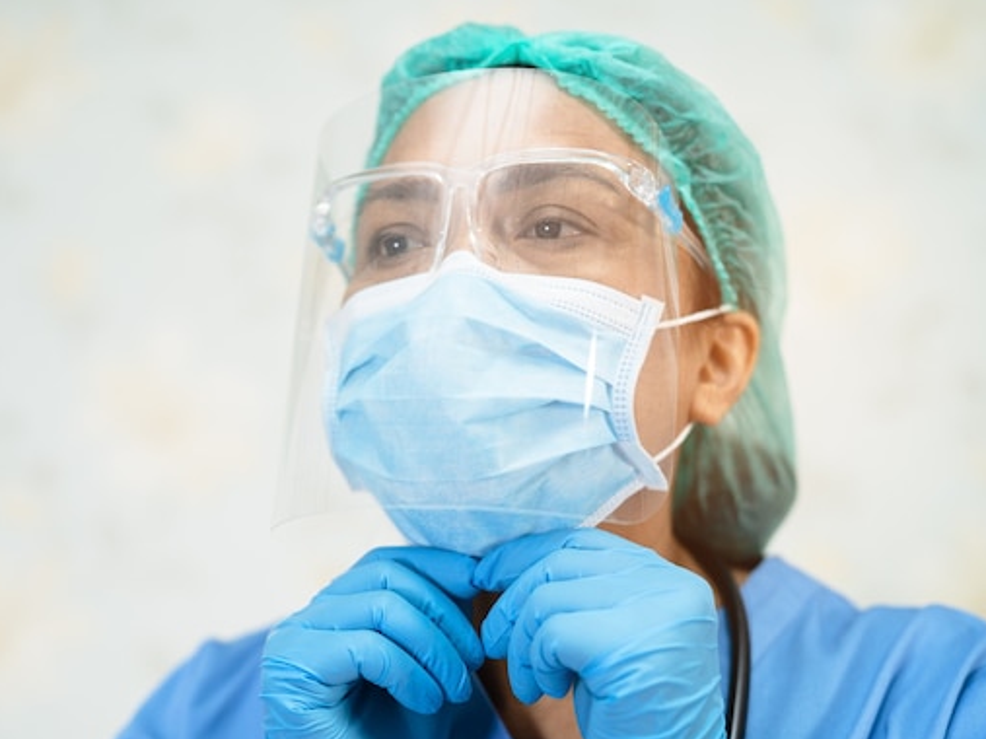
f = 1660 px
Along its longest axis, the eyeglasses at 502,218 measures 14 centimeters.
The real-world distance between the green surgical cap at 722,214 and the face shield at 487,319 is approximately 15 centimeters.
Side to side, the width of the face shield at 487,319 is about 19 centimeters.
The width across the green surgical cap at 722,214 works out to 23 centimeters.
